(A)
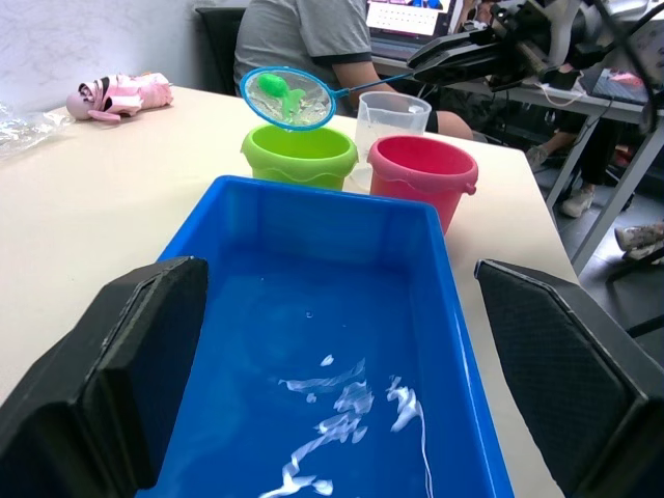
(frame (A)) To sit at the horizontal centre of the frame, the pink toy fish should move right.
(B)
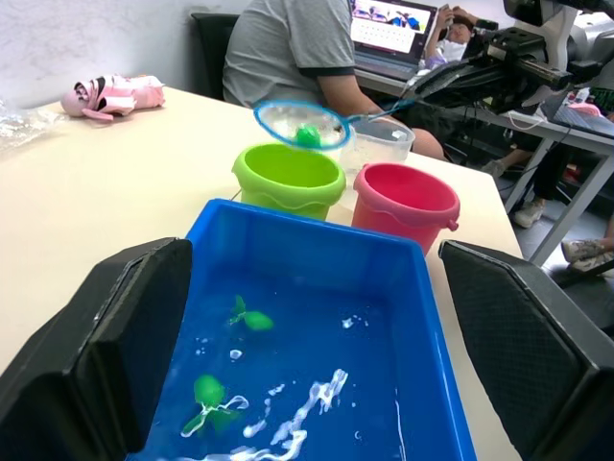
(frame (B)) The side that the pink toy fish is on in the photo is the left.
